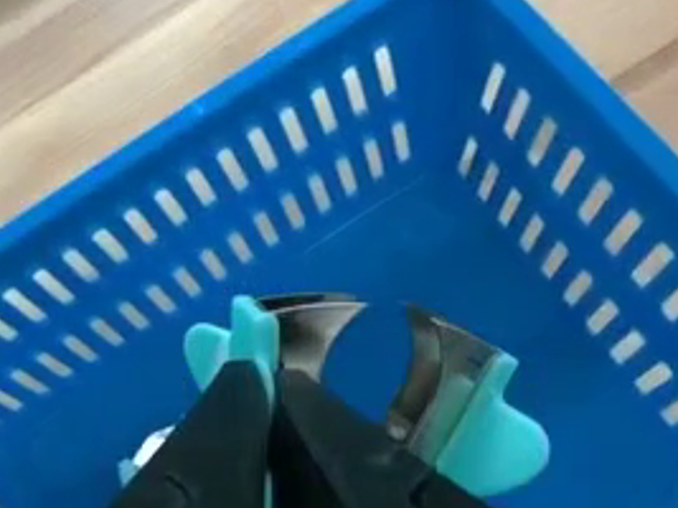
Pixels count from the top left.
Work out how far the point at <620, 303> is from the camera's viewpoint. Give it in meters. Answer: Approximately 0.170m.
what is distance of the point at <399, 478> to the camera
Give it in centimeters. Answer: Approximately 7.6cm.
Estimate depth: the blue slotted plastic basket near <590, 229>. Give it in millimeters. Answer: Approximately 164mm.
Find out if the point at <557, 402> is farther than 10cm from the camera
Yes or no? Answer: Yes.
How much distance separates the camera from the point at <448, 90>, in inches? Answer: Approximately 7.1in.
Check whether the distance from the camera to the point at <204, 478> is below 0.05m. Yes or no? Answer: No.
